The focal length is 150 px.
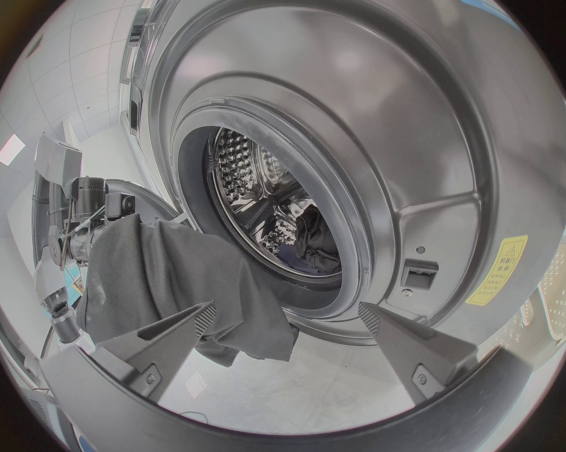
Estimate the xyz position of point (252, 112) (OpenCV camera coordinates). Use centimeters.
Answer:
(-1.9, -7.2, 8.3)

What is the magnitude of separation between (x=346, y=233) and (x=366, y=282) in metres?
0.048

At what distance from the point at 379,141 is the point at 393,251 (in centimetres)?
6.5

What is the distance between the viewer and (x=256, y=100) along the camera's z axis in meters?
0.078

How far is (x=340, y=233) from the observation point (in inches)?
3.87

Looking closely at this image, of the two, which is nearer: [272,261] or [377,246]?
[377,246]

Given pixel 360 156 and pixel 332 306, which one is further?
pixel 332 306

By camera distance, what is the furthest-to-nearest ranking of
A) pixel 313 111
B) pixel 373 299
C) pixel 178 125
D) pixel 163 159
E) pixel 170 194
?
pixel 170 194
pixel 163 159
pixel 178 125
pixel 373 299
pixel 313 111

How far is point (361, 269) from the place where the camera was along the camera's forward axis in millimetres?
104

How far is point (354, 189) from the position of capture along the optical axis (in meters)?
0.079

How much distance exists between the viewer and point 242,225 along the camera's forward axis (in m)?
0.383

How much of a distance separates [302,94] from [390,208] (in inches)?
2.94

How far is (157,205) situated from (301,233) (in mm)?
323

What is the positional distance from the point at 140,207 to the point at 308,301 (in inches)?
14.99

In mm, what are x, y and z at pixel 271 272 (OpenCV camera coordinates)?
(-26, 106, 341)

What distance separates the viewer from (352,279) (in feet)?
0.380

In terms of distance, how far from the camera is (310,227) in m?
0.324

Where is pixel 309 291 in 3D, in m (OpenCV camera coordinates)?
(0.047, 0.117, 0.260)

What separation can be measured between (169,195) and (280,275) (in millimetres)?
307

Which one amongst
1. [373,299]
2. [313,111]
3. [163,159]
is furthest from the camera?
[163,159]

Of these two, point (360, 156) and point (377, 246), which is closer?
point (360, 156)

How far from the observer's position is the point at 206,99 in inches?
3.78

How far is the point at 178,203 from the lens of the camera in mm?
312
